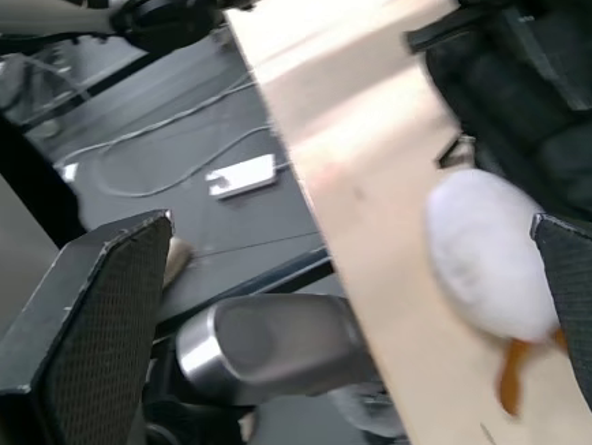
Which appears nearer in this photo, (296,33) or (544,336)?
(544,336)

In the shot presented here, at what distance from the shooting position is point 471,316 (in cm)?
25.7

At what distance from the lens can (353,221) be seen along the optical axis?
33.7 cm

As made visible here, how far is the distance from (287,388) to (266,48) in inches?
12.43

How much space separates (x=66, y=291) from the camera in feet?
0.23

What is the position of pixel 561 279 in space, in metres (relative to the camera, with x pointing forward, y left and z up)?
(0.094, -0.047, -0.010)

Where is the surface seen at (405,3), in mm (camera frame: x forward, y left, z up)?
(434, -92, 184)

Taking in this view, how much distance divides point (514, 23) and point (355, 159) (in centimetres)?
13.2

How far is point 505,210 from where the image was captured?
0.25 metres

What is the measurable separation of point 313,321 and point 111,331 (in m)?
0.48

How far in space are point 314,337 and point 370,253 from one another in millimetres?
241

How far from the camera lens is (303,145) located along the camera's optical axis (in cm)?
39.5

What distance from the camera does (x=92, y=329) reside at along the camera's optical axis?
0.228 ft

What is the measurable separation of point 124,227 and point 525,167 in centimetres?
23.7

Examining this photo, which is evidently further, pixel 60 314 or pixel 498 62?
pixel 498 62

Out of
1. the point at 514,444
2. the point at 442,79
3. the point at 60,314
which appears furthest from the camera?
the point at 442,79

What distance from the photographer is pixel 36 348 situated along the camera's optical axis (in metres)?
0.06

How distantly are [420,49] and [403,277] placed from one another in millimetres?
148

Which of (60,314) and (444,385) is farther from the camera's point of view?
(444,385)

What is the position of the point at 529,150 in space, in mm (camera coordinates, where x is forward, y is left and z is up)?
(270, -121, 37)

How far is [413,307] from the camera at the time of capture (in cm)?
28.8

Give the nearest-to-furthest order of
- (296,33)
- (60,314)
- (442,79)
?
1. (60,314)
2. (442,79)
3. (296,33)

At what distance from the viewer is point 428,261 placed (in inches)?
11.80
